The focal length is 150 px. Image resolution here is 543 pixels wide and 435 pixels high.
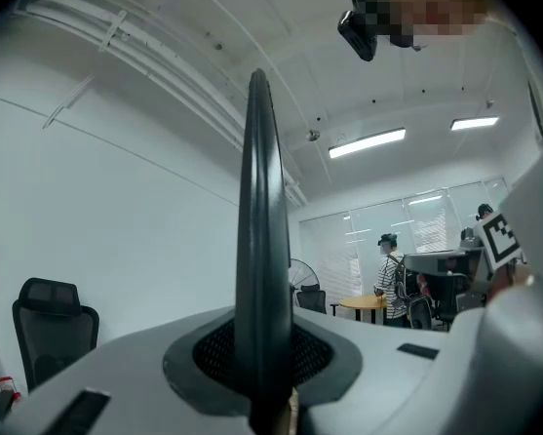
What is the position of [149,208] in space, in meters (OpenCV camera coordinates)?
(-0.922, -0.088, 0.912)

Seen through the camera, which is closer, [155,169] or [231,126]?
[155,169]

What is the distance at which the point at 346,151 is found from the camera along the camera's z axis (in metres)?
2.047

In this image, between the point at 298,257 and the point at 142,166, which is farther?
the point at 298,257

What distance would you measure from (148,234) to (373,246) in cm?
336.0

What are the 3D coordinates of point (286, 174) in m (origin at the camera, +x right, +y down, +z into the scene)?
(0.234, -0.686, 2.298)

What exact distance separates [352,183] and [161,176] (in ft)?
11.057

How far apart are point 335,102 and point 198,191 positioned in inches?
103.65

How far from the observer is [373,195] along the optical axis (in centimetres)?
277.7

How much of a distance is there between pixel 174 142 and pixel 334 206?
3010 mm

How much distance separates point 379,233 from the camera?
2551mm

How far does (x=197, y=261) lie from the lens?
1194 mm

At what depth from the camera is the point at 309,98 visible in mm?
2093

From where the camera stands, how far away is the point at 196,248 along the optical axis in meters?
1.223

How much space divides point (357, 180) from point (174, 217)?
340.4 cm

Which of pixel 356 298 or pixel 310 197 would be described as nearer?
pixel 356 298

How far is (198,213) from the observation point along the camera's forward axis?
133.6 cm

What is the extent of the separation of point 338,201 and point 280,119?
2.006 metres

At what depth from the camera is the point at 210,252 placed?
4.444ft

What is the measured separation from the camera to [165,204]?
1.040m

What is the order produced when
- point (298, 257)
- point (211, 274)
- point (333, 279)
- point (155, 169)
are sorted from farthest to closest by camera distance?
point (298, 257) → point (333, 279) → point (211, 274) → point (155, 169)

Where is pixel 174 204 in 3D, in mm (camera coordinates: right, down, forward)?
(-835, -127, 1114)

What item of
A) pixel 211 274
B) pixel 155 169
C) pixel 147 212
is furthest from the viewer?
pixel 211 274
